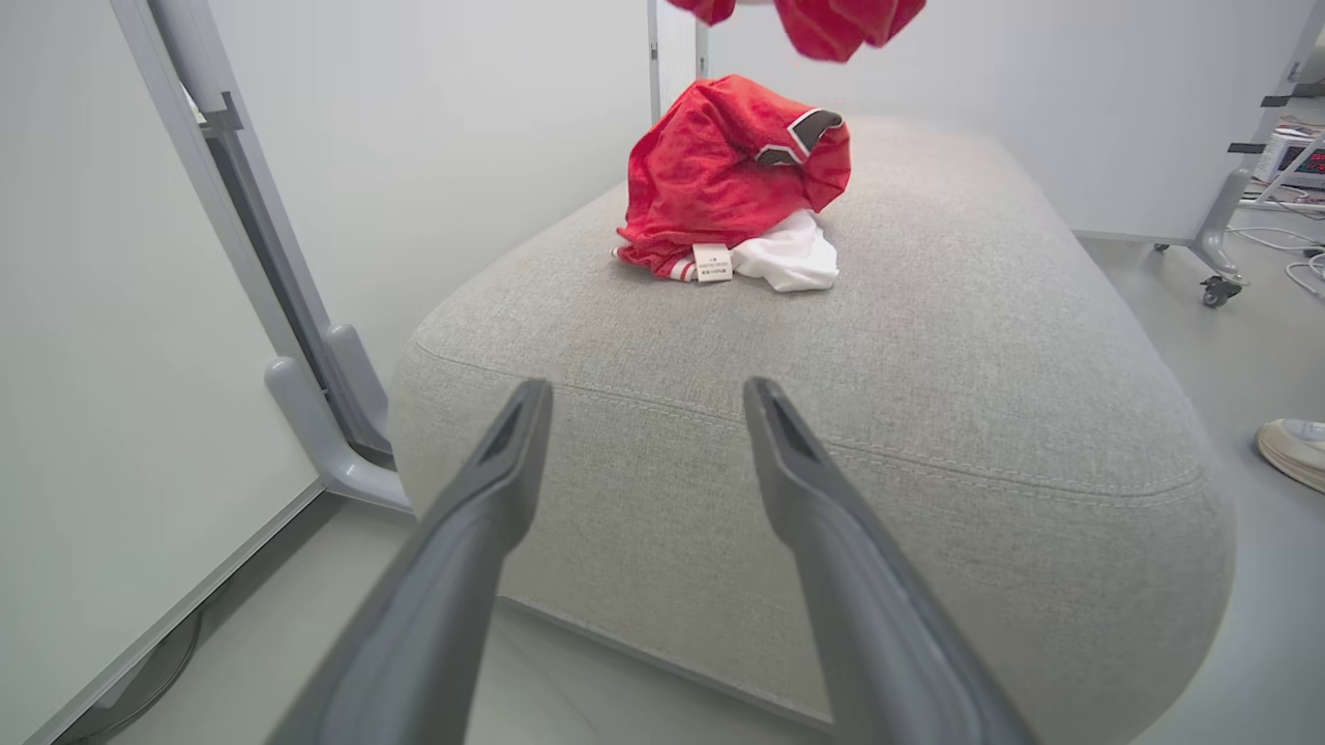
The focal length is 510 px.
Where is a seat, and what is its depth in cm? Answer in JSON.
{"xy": [828, 393], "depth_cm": 28.0}
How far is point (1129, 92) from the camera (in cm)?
94.2
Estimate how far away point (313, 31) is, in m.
0.520
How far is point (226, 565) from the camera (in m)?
0.522
